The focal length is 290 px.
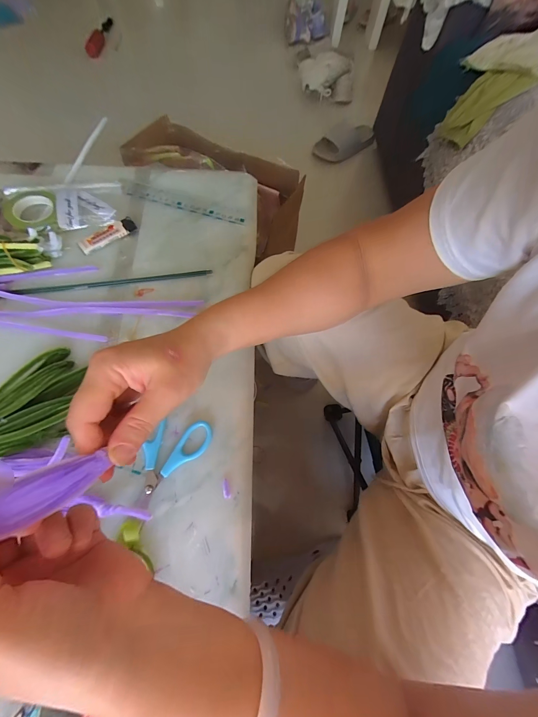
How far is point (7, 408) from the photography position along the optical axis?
0.297 meters

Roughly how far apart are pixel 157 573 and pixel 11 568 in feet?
0.448

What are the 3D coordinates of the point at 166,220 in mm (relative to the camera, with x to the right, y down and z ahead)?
(-146, -196, 412)

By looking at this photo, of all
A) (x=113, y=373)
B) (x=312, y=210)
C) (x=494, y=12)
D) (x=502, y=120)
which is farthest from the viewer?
(x=312, y=210)

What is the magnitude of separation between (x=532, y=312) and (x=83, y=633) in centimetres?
31.5

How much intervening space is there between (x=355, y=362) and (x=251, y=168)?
518 millimetres

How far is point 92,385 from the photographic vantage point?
18.2 centimetres

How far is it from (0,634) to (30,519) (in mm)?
47

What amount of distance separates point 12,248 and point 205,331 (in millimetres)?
312

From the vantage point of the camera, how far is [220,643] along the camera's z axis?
0.555ft

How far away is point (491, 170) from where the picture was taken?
192 mm

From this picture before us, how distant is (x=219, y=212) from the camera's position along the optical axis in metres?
0.423

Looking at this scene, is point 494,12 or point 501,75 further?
point 494,12

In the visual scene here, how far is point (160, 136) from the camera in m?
0.672

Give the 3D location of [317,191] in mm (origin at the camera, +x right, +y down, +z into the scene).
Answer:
(202, -691, 1198)

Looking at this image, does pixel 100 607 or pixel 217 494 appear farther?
pixel 217 494

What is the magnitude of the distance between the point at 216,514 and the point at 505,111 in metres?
0.932

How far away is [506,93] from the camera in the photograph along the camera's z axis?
2.023 ft

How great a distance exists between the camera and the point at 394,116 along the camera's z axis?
830 millimetres

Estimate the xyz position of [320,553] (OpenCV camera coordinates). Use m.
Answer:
(0.108, 0.405, 0.602)

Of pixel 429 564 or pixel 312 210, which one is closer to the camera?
pixel 429 564

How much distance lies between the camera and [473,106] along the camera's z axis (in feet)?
2.112

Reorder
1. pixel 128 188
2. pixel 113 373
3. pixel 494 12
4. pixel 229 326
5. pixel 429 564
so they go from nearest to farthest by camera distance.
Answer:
pixel 113 373 → pixel 229 326 → pixel 429 564 → pixel 128 188 → pixel 494 12
